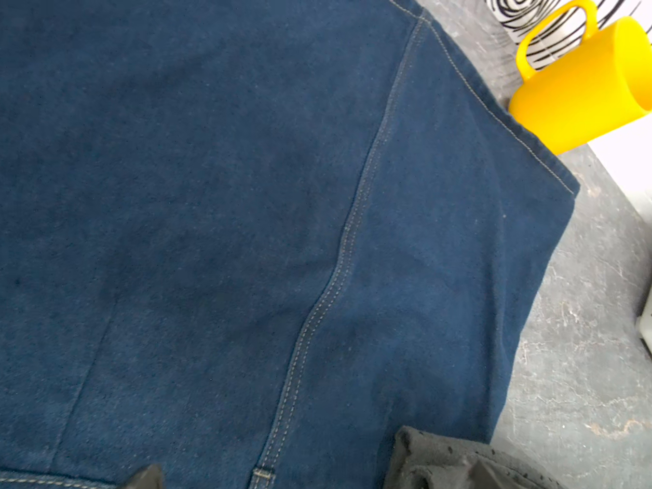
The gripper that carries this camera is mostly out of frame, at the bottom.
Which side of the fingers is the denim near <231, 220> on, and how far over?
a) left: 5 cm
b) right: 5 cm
a) left: 5 cm

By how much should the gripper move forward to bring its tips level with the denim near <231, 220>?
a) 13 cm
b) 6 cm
a) 13 cm

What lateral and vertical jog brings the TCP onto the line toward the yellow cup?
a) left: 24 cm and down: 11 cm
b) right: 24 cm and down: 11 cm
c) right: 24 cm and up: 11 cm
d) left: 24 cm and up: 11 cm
c) right: 24 cm and up: 11 cm

